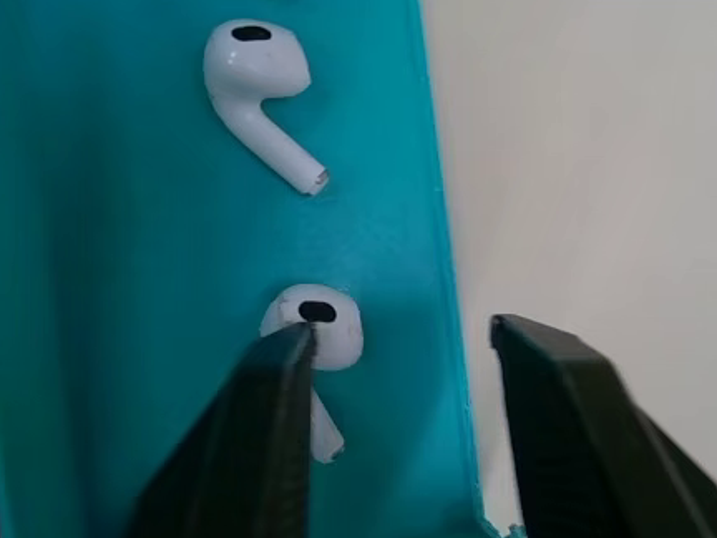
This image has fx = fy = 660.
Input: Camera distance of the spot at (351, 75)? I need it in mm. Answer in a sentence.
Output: Along the camera's viewing axis, the spot at (351, 75) is 125 mm out.
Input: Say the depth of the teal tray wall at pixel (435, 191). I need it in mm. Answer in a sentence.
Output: From the viewpoint of this photo, the teal tray wall at pixel (435, 191) is 130 mm away.
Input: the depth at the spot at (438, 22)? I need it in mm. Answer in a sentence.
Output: The distance from the camera to the spot at (438, 22) is 140 mm.
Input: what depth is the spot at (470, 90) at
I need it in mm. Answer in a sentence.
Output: Measured from the camera, the spot at (470, 90) is 142 mm away.
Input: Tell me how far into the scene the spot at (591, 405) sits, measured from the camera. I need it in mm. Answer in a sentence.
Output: The distance between the lens and the spot at (591, 405) is 70 mm.
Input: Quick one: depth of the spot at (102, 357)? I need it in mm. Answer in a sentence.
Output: The range from the camera to the spot at (102, 357) is 112 mm.
